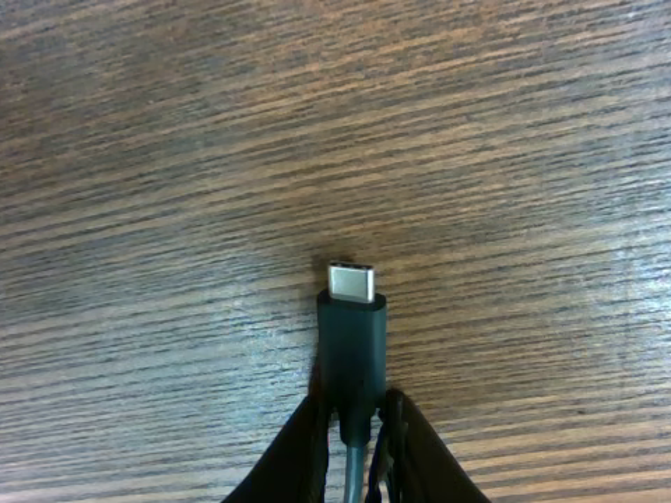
Prompt: What distance is there between the surface at x=656, y=291 and the surface at x=550, y=306?
Response: 19 millimetres

Prompt: Quick sanity check: the surface at x=31, y=144 more than 40 millimetres out from the camera?
Response: Yes

Prompt: From the camera's point of view, is the surface at x=13, y=350 or the surface at x=287, y=74 farther away?
Response: The surface at x=13, y=350

Prompt: Depth estimate for the surface at x=550, y=306, please.
Response: 82 millimetres

Prompt: Estimate how far the surface at x=287, y=74 lies from the surface at x=13, y=350 in the physical scene.
Response: 83 millimetres

Prompt: Let me know the depth of the surface at x=351, y=88.
Response: 69 millimetres

Prompt: Quick one: depth of the surface at x=168, y=108?
Response: 74 millimetres

Prompt: So how far away from us is the surface at x=656, y=291 in this picture?
Response: 78 millimetres

